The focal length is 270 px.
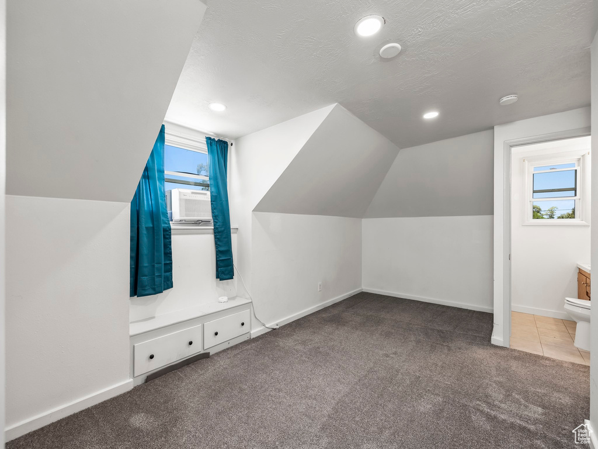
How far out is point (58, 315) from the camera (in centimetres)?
173

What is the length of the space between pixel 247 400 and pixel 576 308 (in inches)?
127

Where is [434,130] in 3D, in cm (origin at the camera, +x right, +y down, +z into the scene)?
(152, -105, 308)

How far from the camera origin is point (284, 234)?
3.39 m

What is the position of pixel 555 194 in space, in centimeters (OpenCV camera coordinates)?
(338, -40, 361)

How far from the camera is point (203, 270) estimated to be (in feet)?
9.59

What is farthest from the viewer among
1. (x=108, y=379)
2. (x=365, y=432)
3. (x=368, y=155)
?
(x=368, y=155)

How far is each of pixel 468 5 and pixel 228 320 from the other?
288 centimetres

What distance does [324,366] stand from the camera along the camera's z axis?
2.34 m

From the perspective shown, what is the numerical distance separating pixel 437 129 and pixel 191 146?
8.85ft

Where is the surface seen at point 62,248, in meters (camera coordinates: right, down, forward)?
(-1.50, 0.15, 1.74)

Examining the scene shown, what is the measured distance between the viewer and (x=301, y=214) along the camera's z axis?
3.63 meters

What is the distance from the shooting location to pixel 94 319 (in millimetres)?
1868

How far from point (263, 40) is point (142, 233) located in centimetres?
176

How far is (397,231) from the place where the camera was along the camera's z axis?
4.64 metres

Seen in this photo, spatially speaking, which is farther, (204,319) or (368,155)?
(368,155)

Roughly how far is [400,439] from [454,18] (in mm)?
2297

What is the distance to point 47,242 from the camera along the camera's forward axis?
169cm

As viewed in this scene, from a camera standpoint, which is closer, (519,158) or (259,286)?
(259,286)

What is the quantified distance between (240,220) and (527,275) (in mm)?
3863

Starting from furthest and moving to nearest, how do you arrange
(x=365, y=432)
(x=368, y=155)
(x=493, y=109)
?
(x=368, y=155), (x=493, y=109), (x=365, y=432)

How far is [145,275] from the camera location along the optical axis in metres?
2.35

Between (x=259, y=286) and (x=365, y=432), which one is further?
(x=259, y=286)
